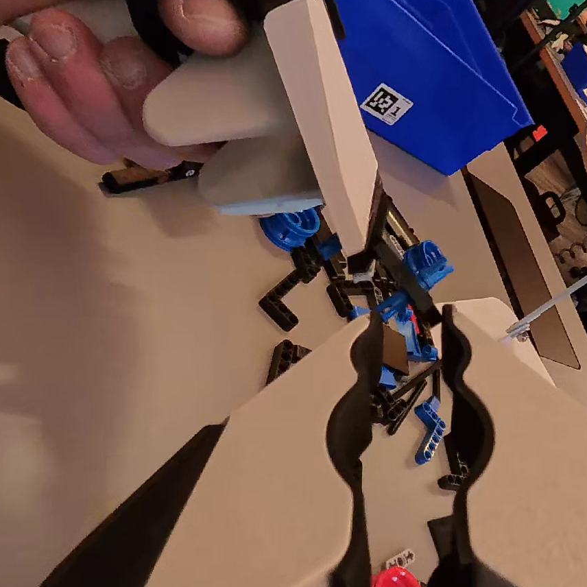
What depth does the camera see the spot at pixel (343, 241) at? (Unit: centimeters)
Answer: Around 14.8 centimeters.
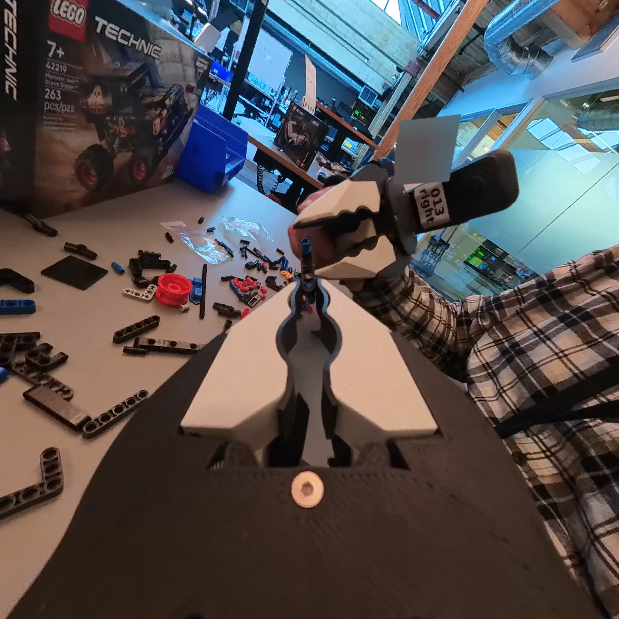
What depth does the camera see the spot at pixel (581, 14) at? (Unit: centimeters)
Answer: Around 270.2 centimeters.
